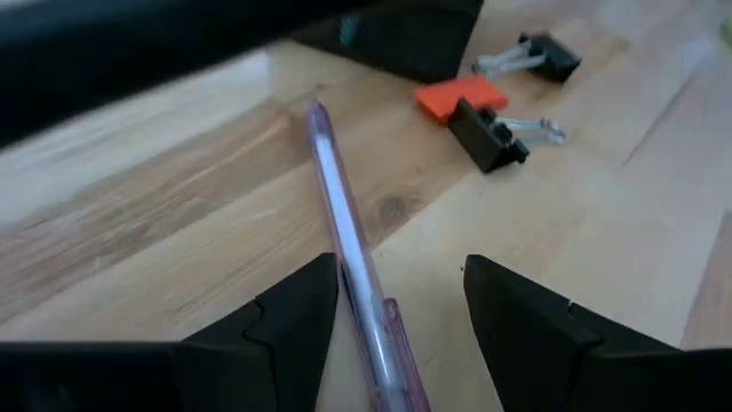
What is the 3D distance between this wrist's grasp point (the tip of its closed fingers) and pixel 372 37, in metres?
0.11

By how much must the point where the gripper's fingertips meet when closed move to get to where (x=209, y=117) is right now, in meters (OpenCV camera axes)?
(-0.063, -0.049, 0.012)

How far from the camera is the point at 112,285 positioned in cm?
8.5

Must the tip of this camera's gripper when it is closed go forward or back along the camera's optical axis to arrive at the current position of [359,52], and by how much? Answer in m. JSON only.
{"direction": "forward", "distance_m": 0.046}

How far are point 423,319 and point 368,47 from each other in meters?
0.12

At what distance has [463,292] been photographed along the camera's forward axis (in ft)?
0.32

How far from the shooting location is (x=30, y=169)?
9.9 centimetres

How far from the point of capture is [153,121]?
0.382 feet

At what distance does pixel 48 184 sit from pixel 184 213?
3.7 centimetres

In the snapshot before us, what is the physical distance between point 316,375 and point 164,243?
0.164ft

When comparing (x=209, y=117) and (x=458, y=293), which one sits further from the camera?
(x=209, y=117)

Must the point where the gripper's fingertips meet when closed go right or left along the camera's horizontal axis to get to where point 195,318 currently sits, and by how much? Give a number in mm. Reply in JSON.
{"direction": "left", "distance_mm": 49}

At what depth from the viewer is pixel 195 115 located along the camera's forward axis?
0.12 m

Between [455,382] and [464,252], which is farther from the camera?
[464,252]

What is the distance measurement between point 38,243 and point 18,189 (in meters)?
0.02

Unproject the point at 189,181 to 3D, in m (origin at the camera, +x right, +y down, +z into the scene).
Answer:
(-0.051, -0.008, 0.105)

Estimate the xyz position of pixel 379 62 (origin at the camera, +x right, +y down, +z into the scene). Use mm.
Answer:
(4, -62, 155)

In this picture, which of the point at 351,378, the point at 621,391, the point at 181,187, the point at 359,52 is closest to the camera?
the point at 621,391

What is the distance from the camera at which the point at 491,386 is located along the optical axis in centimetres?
8.4

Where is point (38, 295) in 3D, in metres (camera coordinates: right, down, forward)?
(-0.073, 0.019, 0.081)

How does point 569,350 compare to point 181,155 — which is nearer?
point 569,350

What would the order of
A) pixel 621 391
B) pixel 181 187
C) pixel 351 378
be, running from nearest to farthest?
pixel 621 391
pixel 351 378
pixel 181 187

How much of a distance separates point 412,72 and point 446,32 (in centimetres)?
3.8

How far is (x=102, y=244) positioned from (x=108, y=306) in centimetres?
1.7

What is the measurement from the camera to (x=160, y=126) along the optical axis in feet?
0.38

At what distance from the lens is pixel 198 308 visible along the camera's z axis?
0.08 metres

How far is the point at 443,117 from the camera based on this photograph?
13.6 cm
